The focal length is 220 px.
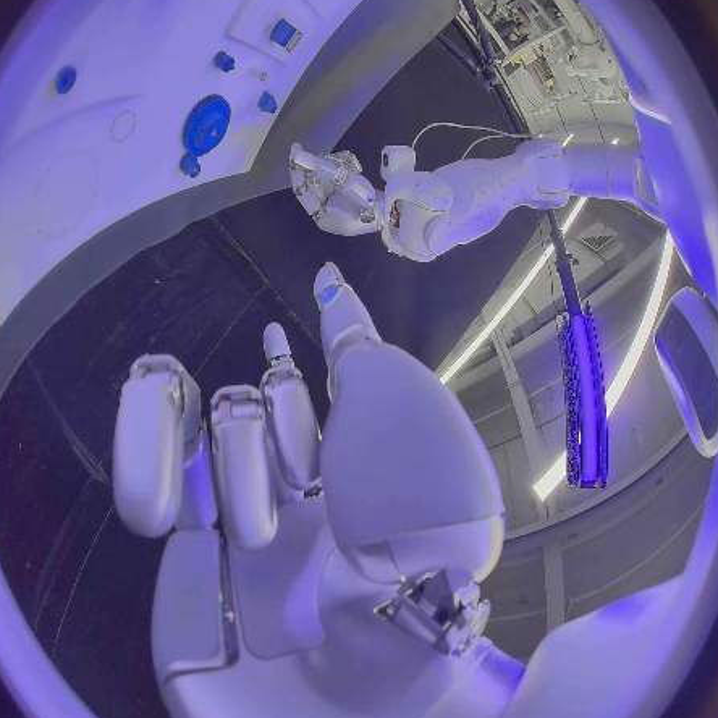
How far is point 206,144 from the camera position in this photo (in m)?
0.155

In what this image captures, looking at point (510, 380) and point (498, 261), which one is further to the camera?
point (510, 380)

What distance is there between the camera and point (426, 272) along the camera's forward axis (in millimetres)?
1118

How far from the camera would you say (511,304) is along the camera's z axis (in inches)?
82.96

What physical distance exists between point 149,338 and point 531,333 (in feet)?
12.024

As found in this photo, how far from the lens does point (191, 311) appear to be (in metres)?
0.622

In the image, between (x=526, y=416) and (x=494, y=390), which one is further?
(x=494, y=390)

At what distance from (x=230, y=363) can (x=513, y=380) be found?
2.647m

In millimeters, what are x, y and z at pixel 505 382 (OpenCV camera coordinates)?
(1840, 224, 2412)

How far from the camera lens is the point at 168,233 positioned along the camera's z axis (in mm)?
221

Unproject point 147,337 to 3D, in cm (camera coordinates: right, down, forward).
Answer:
(-66.2, -6.0, 48.7)

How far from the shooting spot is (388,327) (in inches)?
47.98

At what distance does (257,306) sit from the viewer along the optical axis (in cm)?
85.1

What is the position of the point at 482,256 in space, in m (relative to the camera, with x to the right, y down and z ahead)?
(0.742, -0.487, 1.144)

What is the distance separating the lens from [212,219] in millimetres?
721

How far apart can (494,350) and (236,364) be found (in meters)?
2.886

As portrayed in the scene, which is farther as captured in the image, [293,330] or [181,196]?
[293,330]

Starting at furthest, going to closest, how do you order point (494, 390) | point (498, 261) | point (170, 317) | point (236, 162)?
point (494, 390)
point (498, 261)
point (170, 317)
point (236, 162)

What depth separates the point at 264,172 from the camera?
0.360 m

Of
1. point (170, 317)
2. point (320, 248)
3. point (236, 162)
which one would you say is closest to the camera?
point (236, 162)

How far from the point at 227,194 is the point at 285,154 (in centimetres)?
16.3

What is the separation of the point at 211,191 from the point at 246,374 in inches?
23.54

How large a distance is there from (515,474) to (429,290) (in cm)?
223.0
